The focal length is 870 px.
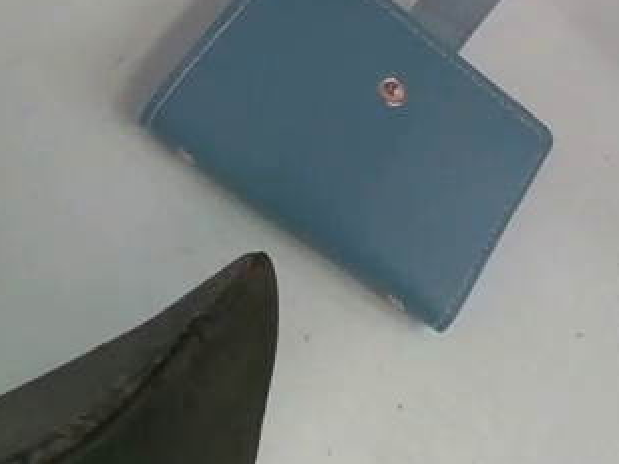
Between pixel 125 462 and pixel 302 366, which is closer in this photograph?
pixel 125 462

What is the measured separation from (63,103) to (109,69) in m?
0.017

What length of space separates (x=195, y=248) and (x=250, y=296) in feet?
0.392

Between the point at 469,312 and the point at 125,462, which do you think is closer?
the point at 125,462

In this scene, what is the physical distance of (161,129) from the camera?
243mm

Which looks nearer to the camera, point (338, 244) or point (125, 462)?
point (125, 462)

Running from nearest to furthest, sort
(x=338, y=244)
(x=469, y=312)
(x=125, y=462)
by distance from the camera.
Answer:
(x=125, y=462)
(x=338, y=244)
(x=469, y=312)

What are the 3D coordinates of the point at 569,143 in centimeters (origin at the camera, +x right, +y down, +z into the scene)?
(9.2, -3.1, 29.5)

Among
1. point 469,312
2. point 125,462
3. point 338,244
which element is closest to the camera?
point 125,462

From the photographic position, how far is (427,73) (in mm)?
260

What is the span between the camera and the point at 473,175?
257 mm

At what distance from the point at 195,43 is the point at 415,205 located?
8.3 cm

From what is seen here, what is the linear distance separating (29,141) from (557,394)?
17.1cm

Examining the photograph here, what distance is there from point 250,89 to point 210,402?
0.145m

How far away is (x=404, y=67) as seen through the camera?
0.258 m

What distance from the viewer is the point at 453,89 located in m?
0.261

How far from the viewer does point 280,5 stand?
0.253 metres

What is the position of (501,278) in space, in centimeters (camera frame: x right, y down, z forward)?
(6.2, 1.5, 27.2)

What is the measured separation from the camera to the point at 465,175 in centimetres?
25.6

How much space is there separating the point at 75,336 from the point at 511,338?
126mm

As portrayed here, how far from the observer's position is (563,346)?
0.271 metres

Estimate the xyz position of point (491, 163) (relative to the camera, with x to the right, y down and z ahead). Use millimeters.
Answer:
(56, -21, 259)

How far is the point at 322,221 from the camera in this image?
0.801 ft
